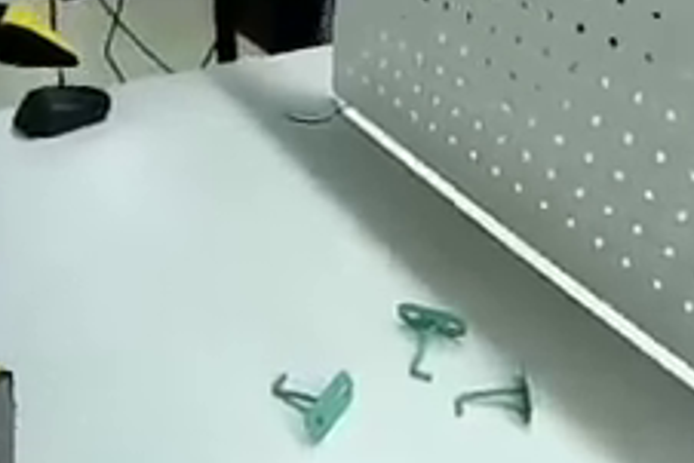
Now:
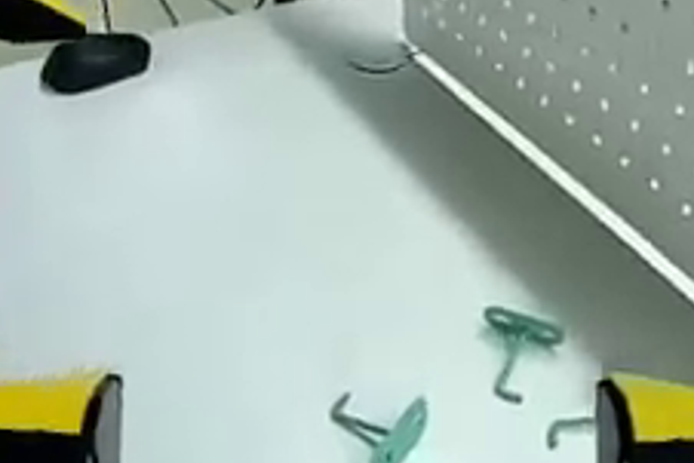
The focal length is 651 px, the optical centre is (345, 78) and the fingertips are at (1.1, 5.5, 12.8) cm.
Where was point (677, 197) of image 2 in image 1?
[589, 232]
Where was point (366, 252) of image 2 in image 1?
[297, 269]
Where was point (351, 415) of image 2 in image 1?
[289, 390]
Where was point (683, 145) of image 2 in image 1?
[593, 188]
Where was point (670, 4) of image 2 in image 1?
[578, 67]
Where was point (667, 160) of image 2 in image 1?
[581, 202]
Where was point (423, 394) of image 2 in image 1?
[346, 371]
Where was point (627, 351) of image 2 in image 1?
[529, 344]
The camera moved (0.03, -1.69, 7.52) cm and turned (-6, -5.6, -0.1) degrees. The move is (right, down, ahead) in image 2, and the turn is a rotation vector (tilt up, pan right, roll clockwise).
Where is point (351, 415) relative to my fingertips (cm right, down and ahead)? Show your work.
Same point in image 1: (289, 390)
Lens distortion: large, but it has little effect on this depth
Corrected for the turn = (289, 390) rotated by (6, 5.6, 0.1) degrees = (353, 309)
Disparity in y = 309 − 415 = -106 px
Pixels from centre = 309 − 78 = 231 px
Depth = (focal length × move down − pixels from centre × move ahead) ÷ disparity = (651 × (-1.69) − 231 × 7.52) ÷ (-106) = (-1100.19 − 1737.12) ÷ (-106) = -2837.31 ÷ (-106) = 26.8 cm
Right of the camera ≈ 0.3 cm
Down from the camera ≈ 15.4 cm
Offset = (right, down, depth) − fingertips = (0.3, 15.4, 26.8) − (1.1, 5.5, 12.8) = (-0.8, 9.9, 14.0) cm
Between the fingers? no
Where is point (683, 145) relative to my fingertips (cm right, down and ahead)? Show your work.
Same point in image 1: (593, 188)
Lens distortion: too large to triangulate
Depth by eye ≈ 32.0 cm
Right of the camera ≈ 18.4 cm
Down from the camera ≈ 3.7 cm
Offset = (right, down, depth) − fingertips = (18.4, 3.7, 32.0) − (1.1, 5.5, 12.8) = (17.3, -1.8, 19.2) cm
Between the fingers? no
